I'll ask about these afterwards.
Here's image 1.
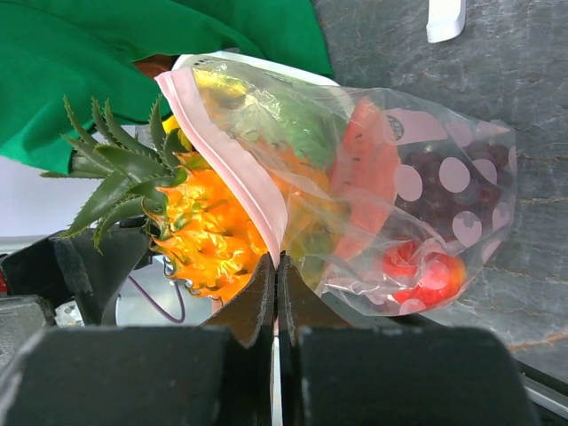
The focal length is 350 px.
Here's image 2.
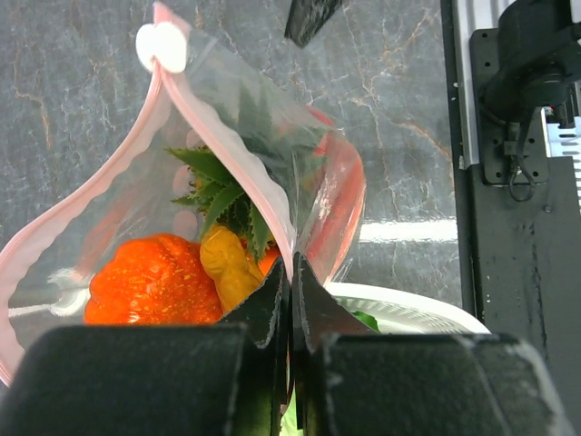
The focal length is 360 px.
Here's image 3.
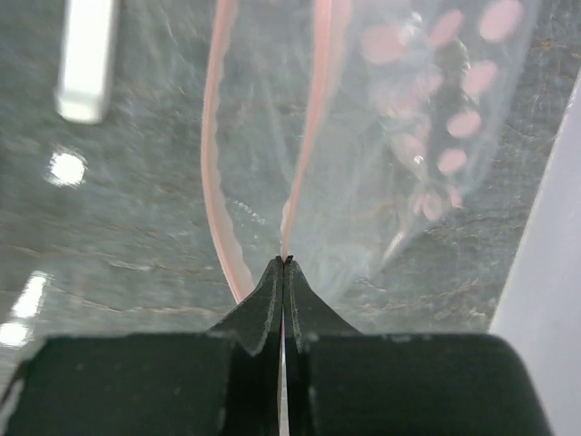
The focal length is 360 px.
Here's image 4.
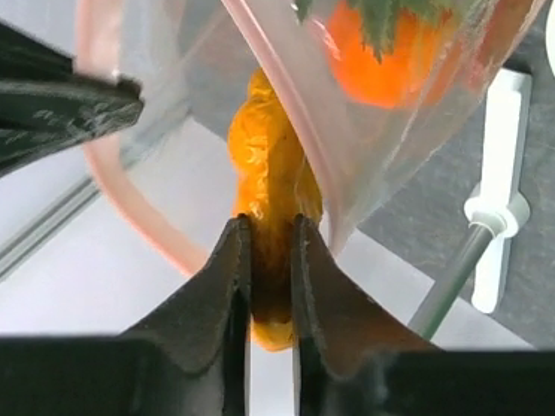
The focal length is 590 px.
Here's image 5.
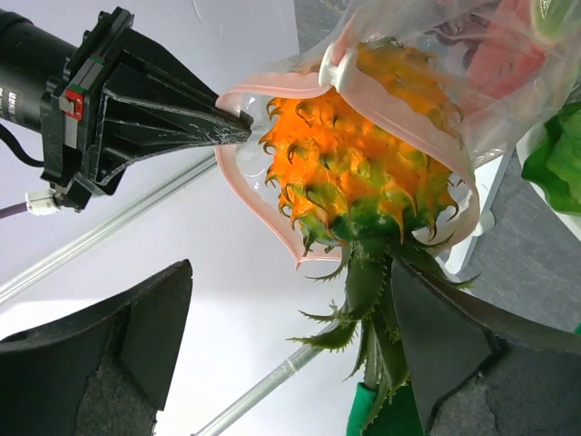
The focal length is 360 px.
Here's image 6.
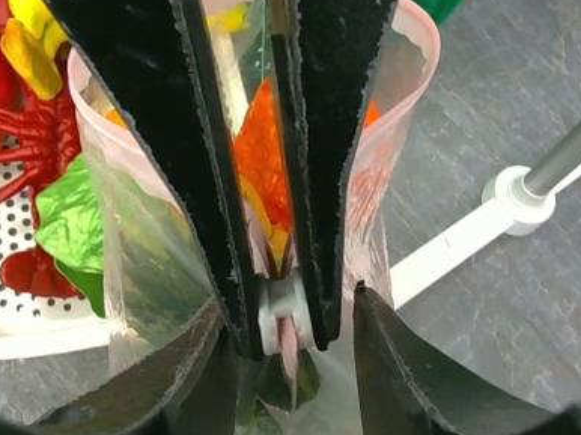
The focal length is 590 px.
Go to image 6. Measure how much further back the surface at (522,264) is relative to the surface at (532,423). ~17.4in
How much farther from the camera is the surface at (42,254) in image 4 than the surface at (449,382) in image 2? 33.2in
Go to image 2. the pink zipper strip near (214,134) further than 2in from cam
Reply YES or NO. YES
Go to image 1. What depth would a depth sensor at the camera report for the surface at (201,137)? ~5.9in
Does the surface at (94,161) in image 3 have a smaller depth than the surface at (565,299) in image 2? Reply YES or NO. YES
